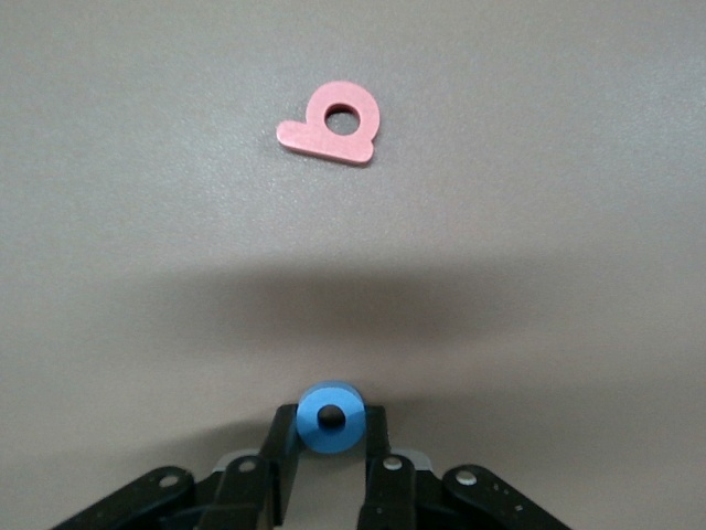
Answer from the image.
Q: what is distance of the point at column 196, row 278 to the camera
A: ~15.0 centimeters
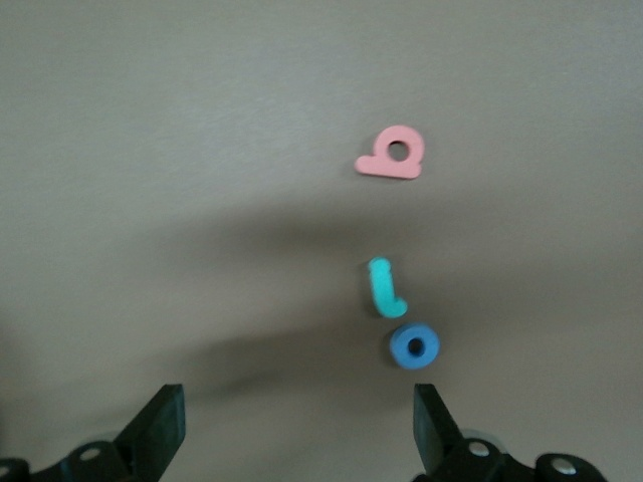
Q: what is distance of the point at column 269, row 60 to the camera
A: ~18.7 centimeters
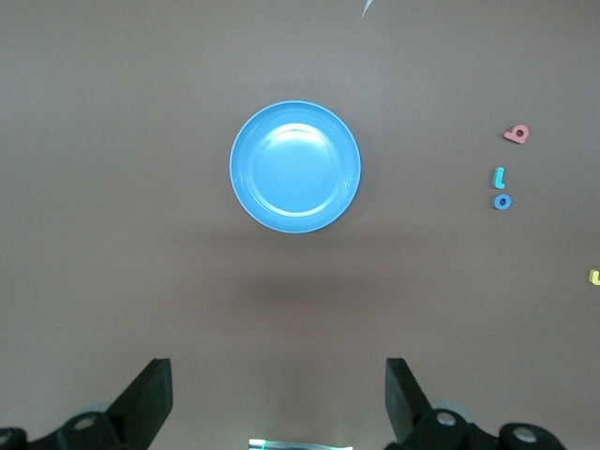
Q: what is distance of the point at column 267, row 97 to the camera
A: ~55.1 centimeters
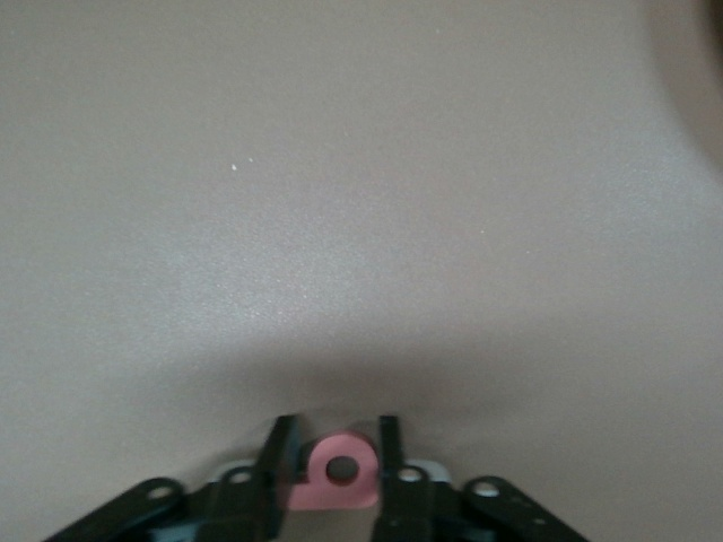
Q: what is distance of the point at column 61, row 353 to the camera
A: ~15.6 centimeters
